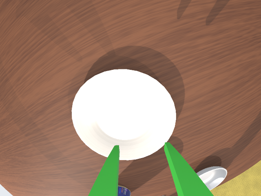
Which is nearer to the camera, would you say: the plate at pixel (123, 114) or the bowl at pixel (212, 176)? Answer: The plate.
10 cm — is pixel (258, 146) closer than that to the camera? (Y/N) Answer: N.
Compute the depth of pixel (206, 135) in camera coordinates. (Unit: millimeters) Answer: 215 mm.
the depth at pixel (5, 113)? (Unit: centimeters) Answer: 20.9 cm.
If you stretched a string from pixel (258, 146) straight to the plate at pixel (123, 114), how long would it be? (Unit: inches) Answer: 15.6 in.
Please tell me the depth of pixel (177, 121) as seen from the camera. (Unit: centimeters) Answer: 20.3 cm.
